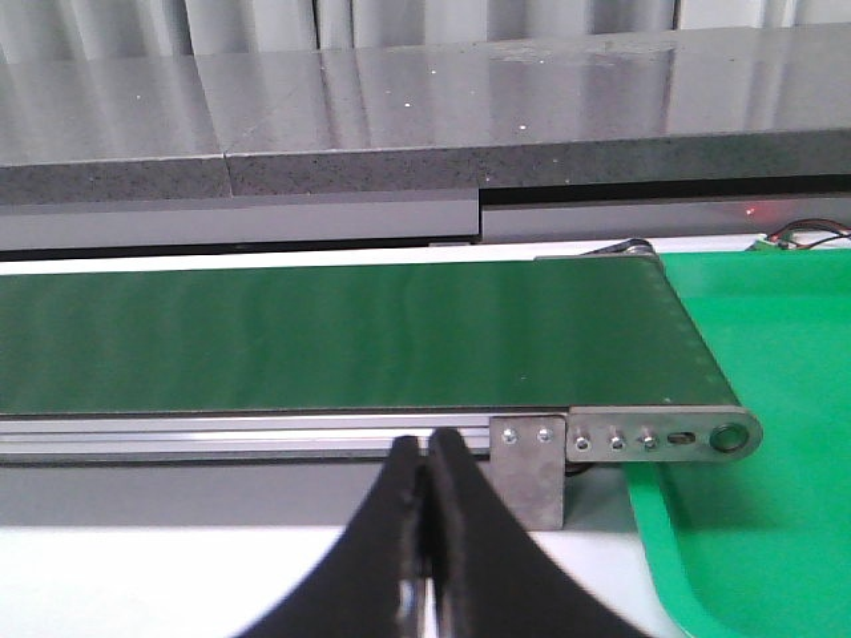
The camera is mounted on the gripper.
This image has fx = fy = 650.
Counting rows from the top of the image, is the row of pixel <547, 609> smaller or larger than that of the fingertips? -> Larger.
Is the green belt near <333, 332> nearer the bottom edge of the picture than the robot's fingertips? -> No.
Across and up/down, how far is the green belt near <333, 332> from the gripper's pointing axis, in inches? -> Left by 2.1 inches; down by 2.7 inches.
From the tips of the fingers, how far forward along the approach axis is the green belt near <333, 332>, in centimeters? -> 22.8 centimeters.
